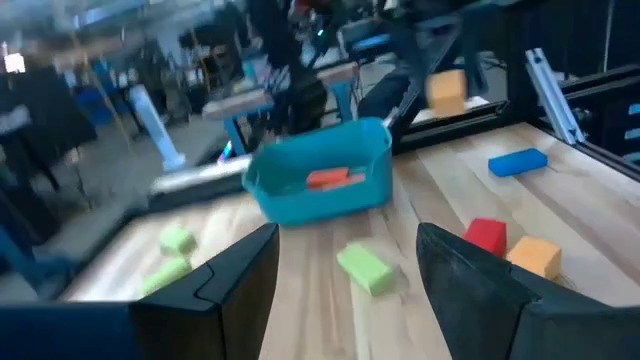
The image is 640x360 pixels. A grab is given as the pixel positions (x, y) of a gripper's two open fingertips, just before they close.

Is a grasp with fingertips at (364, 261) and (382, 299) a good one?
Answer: No

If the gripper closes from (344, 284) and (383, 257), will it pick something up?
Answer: Yes

